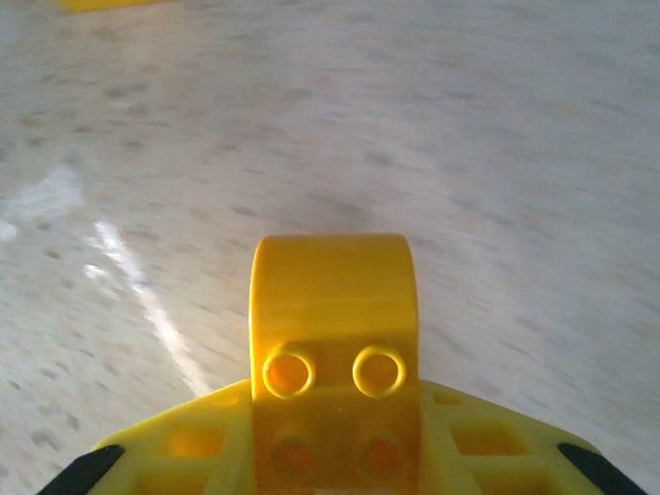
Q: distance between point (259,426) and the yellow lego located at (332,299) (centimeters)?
around 2.6 centimeters

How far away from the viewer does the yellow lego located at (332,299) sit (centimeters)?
around 7.4 centimeters

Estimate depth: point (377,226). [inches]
around 4.4 inches

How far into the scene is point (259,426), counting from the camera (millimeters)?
around 70 millimeters

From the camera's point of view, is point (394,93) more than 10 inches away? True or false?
false

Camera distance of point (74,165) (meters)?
around 0.110 meters

